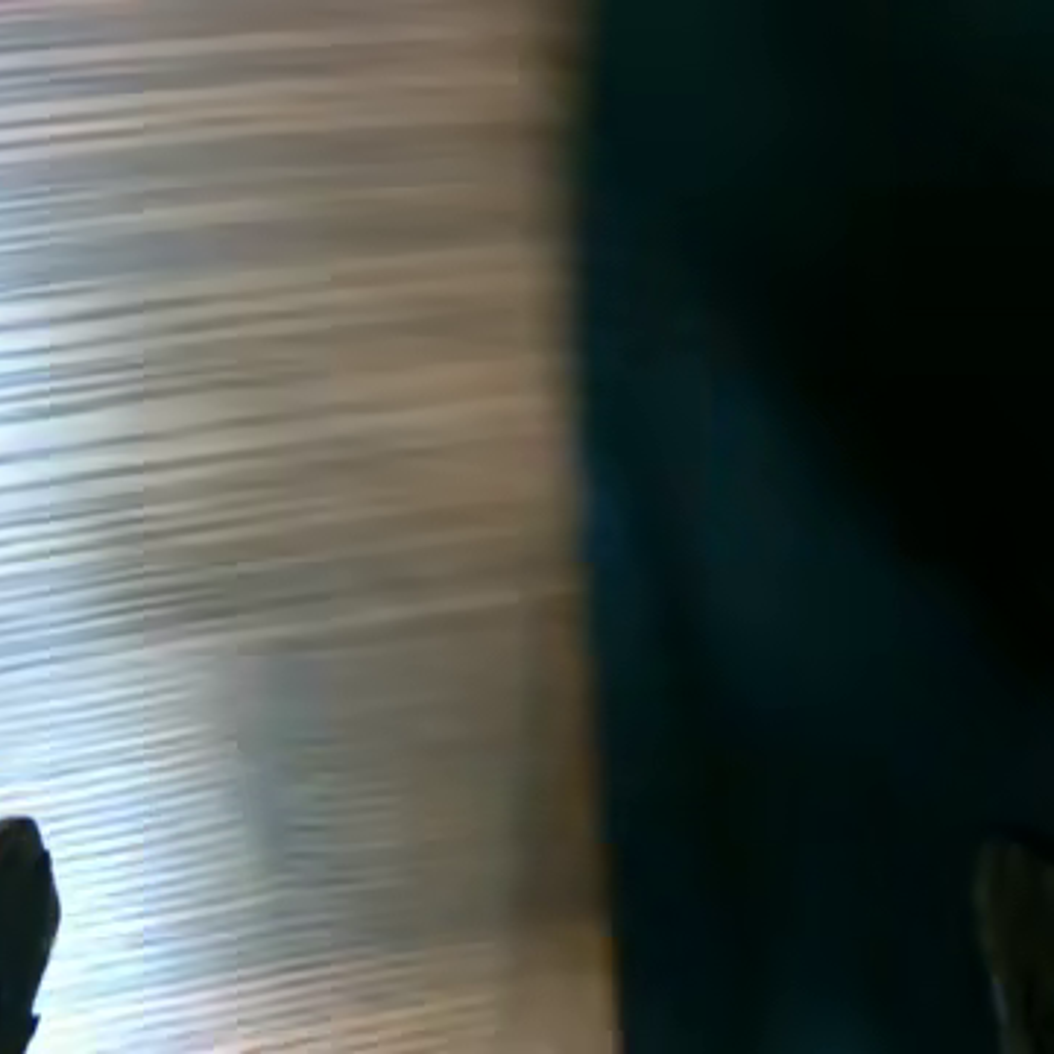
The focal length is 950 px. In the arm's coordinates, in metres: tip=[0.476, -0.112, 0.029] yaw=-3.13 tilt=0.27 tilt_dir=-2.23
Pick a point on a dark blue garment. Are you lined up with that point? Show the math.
Dark blue garment: at (1017, 267)
Going straight down, the gripper lands at: (467, 706)
Error right in the image ≈ 0.075 m
Error up in the image ≈ 0.059 m
Image right, in the arm's axes = (cos(yaw), sin(yaw)) = (cos(-3.13), sin(-3.13)) = (-1.000, -0.012)
Image up, in the arm's axes = (-sin(yaw), cos(yaw)) = (0.012, -1.000)
Move = error right × image right + error up × image up = 0.075 × (-1.000, -0.012) + 0.059 × (0.012, -1.000) = (-0.074, -0.060) m
New position = tip + move = (0.476, -0.112) + (-0.074, -0.060) = (0.402, -0.172) m
Length of the move = √((-0.074)² + (-0.060)²) = 0.095 m
Lined up (within 0.02 m)? 0.095 ≥ 0.02, so no
